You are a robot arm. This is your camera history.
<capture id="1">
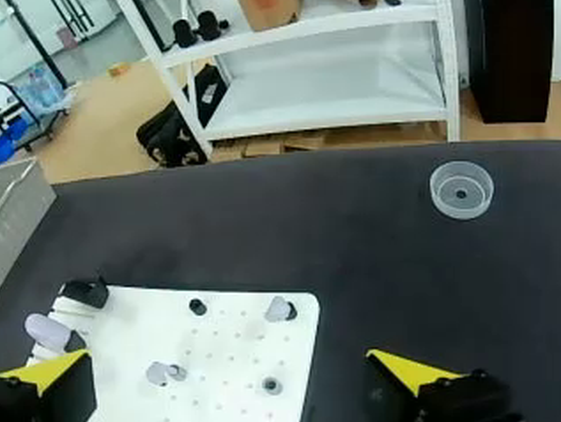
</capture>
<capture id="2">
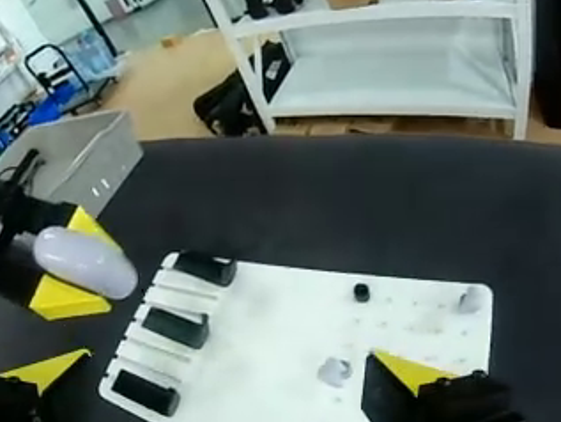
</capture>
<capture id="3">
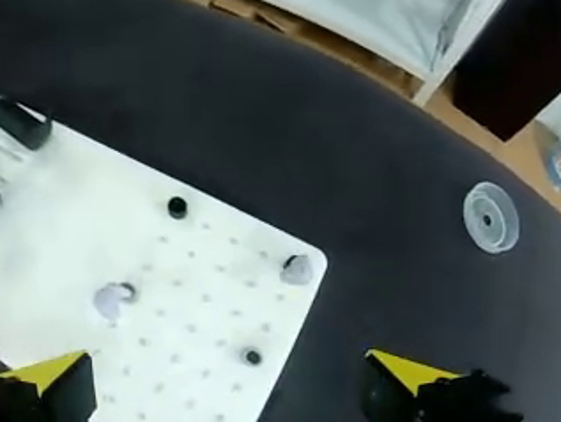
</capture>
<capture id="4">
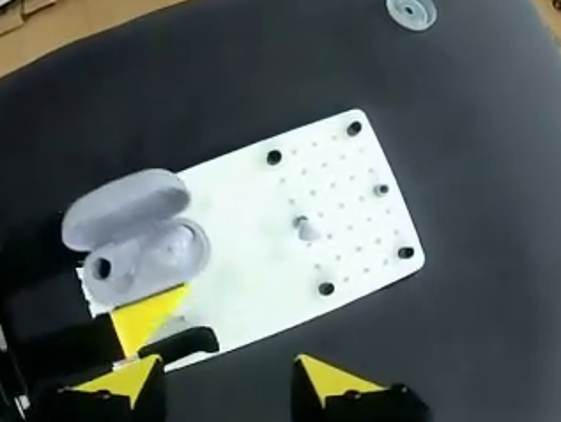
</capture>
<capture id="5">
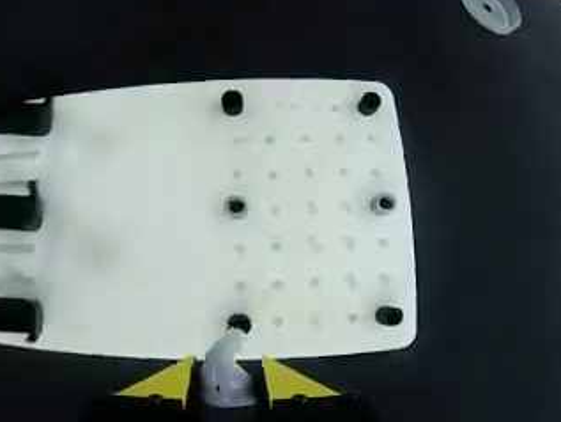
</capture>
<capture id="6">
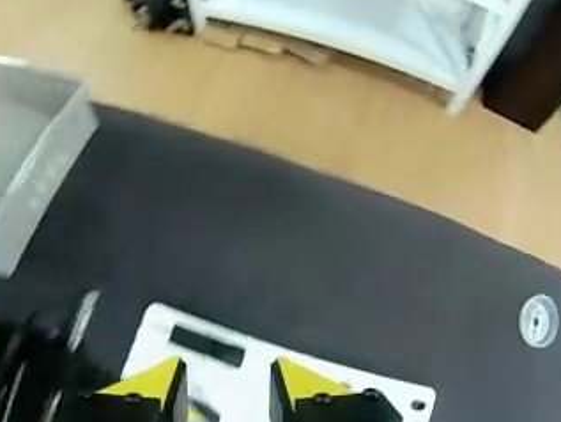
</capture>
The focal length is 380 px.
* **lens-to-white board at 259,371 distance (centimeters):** 31.9
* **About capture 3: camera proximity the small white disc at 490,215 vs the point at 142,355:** point at 142,355
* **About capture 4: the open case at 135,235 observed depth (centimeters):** 12.8
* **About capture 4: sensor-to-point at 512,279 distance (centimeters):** 34.3
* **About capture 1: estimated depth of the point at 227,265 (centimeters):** 34.6
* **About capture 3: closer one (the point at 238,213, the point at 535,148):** point at 238,213
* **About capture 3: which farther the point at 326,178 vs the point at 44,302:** point at 326,178
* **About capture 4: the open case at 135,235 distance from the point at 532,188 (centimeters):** 41.8
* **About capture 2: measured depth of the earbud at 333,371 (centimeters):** 21.4
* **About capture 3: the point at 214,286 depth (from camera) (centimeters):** 21.6
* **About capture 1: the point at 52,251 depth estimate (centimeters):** 44.9
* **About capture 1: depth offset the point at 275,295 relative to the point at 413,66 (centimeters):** -128.7
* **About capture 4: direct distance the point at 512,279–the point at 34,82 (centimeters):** 55.4
